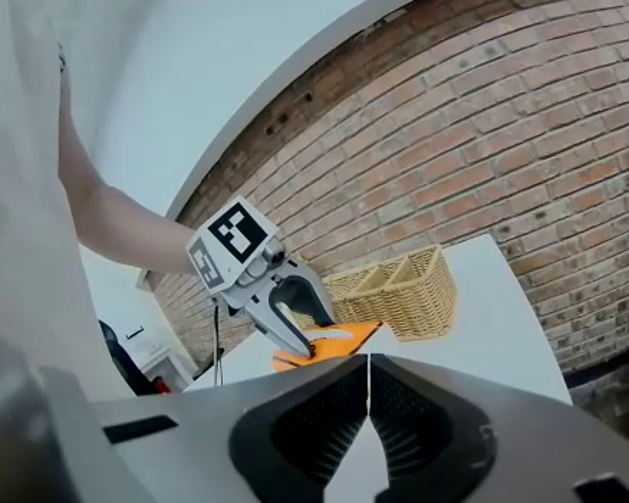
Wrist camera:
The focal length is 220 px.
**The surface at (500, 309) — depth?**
about 20.5 cm

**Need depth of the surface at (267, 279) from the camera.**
about 26.5 cm

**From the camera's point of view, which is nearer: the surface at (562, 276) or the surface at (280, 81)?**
the surface at (562, 276)

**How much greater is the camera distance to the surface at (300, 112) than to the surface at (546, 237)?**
about 30.5 cm

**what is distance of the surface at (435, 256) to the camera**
about 26.6 cm

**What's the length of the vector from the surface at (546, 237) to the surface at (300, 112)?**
about 85.5 cm

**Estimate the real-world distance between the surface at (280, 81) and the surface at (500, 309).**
about 80.4 cm

